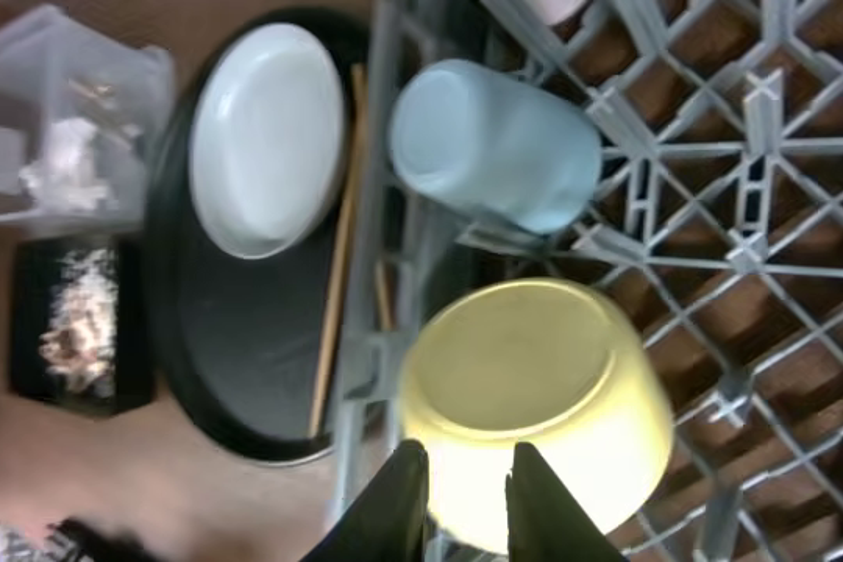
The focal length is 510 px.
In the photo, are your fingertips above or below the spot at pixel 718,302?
below
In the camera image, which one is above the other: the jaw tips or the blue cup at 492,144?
the blue cup at 492,144
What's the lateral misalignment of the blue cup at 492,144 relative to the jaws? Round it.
right 1cm
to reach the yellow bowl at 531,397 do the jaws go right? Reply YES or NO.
YES
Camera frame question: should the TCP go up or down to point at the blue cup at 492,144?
up
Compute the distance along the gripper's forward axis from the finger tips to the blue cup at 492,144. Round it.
roughly 14cm
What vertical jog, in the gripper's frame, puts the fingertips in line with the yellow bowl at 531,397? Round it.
down 5cm
